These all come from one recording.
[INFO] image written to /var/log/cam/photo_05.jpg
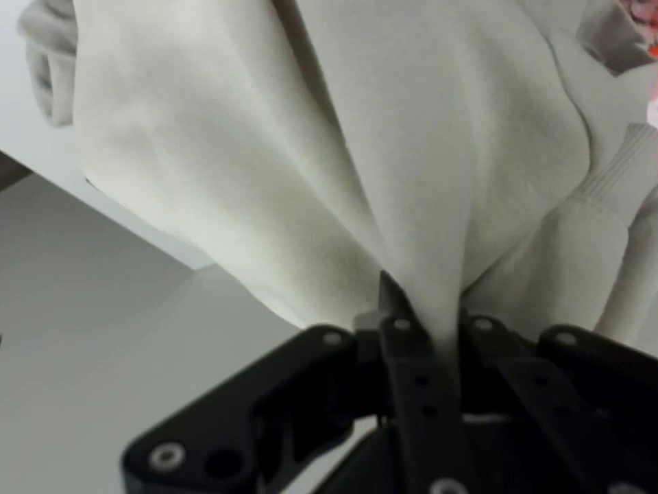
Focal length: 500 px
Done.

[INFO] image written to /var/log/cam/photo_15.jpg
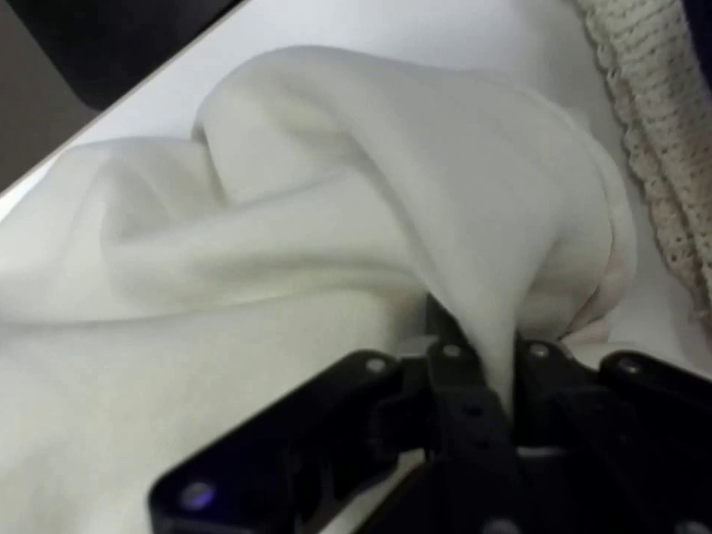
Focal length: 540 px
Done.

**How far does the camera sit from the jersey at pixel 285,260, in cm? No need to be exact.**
19

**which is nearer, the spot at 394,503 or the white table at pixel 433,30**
spot at 394,503

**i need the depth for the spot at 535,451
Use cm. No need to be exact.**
10

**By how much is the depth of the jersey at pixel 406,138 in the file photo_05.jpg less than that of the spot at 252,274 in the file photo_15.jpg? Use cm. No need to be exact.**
4

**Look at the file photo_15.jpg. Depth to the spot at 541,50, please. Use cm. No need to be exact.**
29

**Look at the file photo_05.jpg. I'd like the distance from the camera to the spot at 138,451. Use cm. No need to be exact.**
8

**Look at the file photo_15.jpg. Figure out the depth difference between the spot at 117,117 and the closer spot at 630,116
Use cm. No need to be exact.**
4

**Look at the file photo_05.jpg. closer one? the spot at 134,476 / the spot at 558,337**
spot at 134,476

